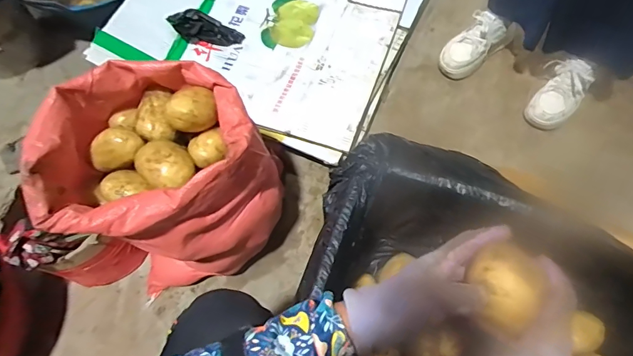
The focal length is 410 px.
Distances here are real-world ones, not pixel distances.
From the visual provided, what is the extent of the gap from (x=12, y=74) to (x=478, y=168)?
4.824ft

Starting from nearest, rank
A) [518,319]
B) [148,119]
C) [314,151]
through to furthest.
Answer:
[518,319] < [148,119] < [314,151]

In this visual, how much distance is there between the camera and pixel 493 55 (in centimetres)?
107.1

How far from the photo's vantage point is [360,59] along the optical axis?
100.2 centimetres

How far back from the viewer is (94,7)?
1.211 m

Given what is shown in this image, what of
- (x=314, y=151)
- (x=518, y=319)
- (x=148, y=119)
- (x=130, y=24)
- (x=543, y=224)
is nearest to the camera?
(x=518, y=319)

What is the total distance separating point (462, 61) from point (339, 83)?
1.072 feet

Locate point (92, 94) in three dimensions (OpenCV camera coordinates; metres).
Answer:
(-0.326, -0.123, 0.637)

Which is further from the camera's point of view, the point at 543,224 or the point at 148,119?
the point at 148,119

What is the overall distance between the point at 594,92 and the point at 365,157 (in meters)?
0.803

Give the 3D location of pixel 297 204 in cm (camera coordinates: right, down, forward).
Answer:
(-4.1, 6.2, 95.0)

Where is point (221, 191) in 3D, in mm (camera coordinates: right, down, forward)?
(-140, 20, 632)

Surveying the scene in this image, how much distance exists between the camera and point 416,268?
364 mm

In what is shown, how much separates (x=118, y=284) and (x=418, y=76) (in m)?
0.876

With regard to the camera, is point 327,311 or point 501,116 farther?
point 501,116

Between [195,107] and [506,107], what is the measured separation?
75.6cm

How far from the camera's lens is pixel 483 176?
1.901 feet

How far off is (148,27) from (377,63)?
2.029 feet

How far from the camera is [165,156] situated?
2.119ft

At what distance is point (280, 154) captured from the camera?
99.1 centimetres

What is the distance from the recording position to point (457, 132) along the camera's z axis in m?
0.987

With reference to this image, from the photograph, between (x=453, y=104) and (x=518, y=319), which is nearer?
(x=518, y=319)

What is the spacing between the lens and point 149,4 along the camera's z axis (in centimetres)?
110.3
